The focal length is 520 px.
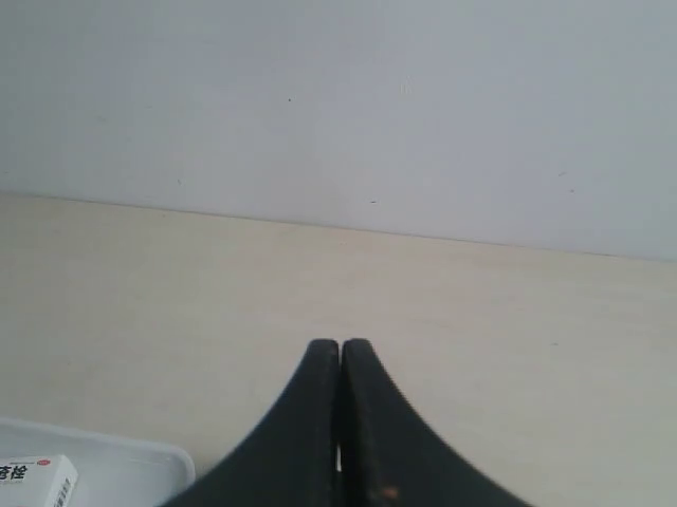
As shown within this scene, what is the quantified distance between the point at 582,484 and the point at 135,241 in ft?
1.777

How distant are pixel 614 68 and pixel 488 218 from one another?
20.0 centimetres

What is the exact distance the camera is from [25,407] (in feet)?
1.543

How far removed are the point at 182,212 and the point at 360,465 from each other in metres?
0.673

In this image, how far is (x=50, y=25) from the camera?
57.9cm

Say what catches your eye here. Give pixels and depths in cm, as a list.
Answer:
- tray (107,465): 42.3 cm

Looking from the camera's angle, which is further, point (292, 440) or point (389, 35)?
point (389, 35)

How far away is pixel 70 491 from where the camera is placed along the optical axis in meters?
0.405

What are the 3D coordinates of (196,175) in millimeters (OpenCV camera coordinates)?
(-180, -73, 666)

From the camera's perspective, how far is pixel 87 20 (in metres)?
0.565

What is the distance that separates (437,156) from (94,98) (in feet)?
1.344

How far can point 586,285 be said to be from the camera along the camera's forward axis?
22.04 inches

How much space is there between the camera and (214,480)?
2.58 inches

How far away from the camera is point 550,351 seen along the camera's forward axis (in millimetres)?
492

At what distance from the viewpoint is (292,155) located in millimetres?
612

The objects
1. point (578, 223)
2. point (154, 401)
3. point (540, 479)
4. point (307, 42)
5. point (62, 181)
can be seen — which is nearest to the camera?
point (540, 479)

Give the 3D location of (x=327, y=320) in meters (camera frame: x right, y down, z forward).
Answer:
(-0.010, 0.090, 0.536)
